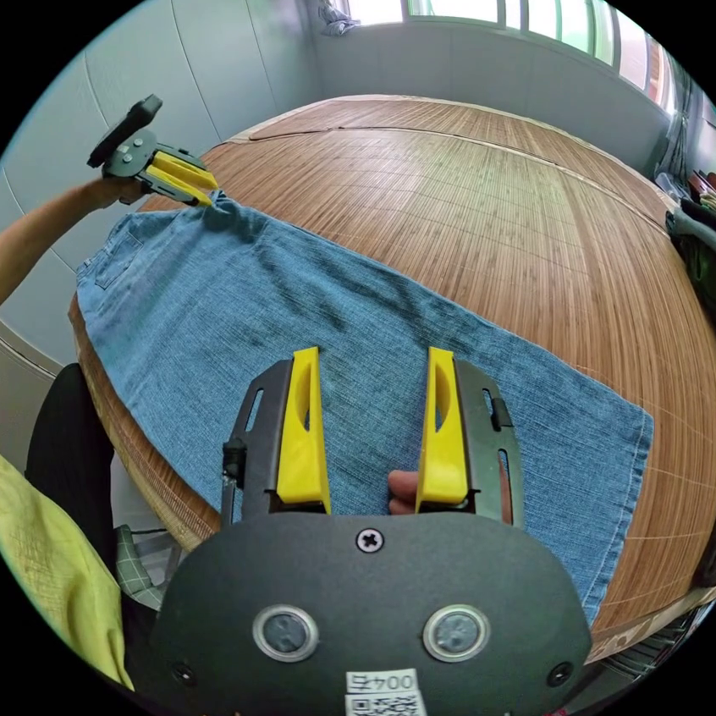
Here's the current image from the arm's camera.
between point (484,296) and point (360,216) which is further from camera
point (360,216)
Point (495,261) — depth? (Unit: centimetres) A rough figure will do.
25
Any idea how far point (360,216) is from point (509,187)? (Unit: centimetres) A rough figure will do.
31
Guess how far point (510,250) is from the lens. (Unit: centimetres) A rough figure will do.
26
What is the depth value of point (450,230)? (Unit: centimetres) A rough figure will do.
28
Compute the depth of point (509,187) in camera coordinates. (Unit: centimetres) A rough figure will do.
32
Estimate the distance from the camera to point (443,219). (Unit: centimetres) A rough figure will do.
29
